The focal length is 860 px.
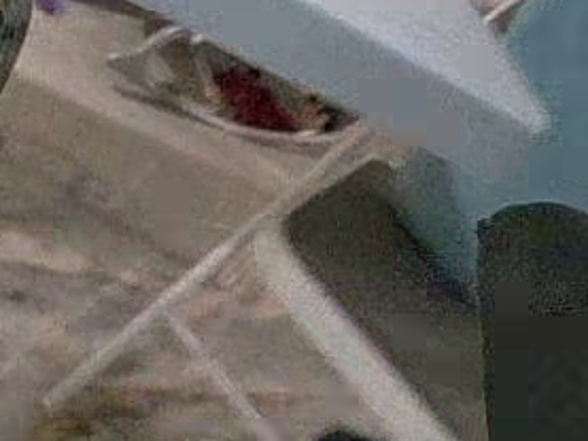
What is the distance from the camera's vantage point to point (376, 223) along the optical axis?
2.997 feet

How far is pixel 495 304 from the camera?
4.07 inches

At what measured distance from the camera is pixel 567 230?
98 mm

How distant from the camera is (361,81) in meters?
0.413

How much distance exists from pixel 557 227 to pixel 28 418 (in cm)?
98.3

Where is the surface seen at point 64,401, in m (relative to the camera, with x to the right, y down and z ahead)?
(-0.276, 0.216, 1.037)

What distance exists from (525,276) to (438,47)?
1.144 ft

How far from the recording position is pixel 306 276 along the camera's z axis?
822 mm

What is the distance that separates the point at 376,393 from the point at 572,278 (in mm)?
743

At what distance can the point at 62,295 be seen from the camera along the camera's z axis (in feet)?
3.701

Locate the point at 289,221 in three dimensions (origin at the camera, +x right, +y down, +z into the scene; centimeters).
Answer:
(-0.6, 0.0, 84.8)

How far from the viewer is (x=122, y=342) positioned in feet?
3.610

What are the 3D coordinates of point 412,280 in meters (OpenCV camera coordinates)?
(0.115, 0.058, 0.890)

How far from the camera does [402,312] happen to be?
0.861 metres

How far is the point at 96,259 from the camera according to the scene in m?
1.194
